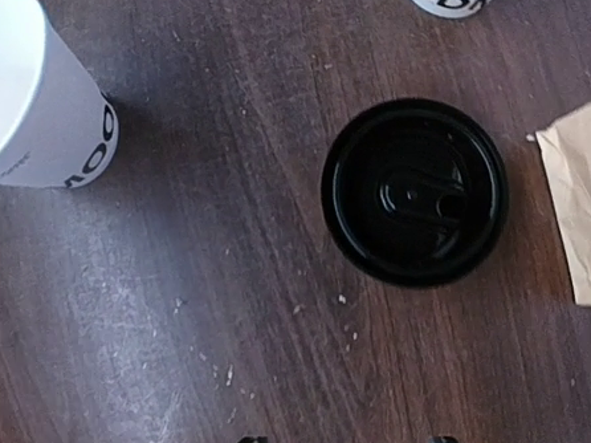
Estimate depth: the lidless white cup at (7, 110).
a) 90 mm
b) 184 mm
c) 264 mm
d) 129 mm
d)
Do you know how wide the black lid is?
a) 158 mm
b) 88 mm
b)
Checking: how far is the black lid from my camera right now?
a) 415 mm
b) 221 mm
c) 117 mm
b)
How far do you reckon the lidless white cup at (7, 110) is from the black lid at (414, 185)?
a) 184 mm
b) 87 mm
a)
